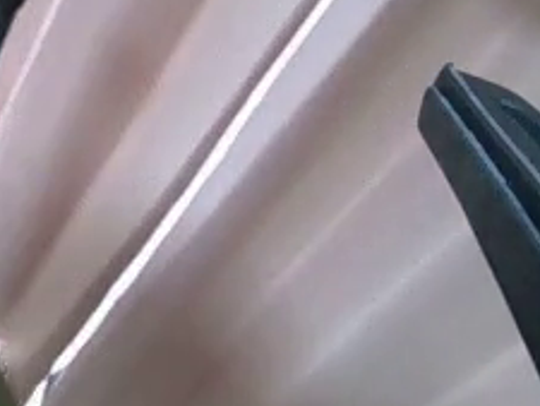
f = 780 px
front-most of the spot at pixel column 344, row 32, the spot at pixel column 248, row 229: the spot at pixel column 344, row 32
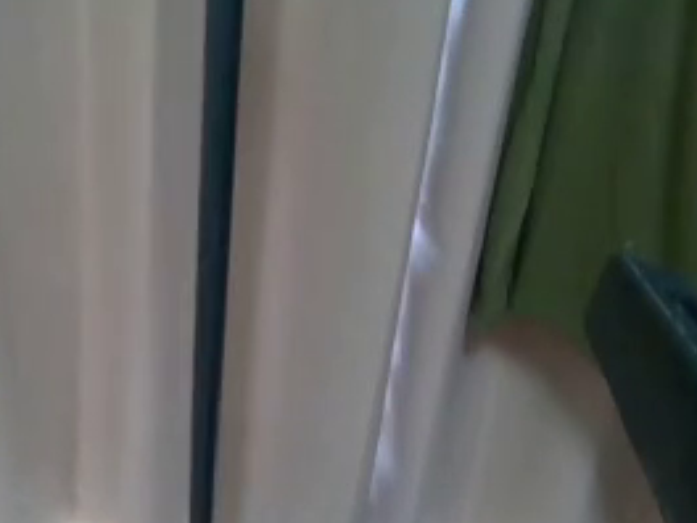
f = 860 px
front-most of the spot at pixel column 302, row 519, the spot at pixel column 64, row 96: the spot at pixel column 64, row 96
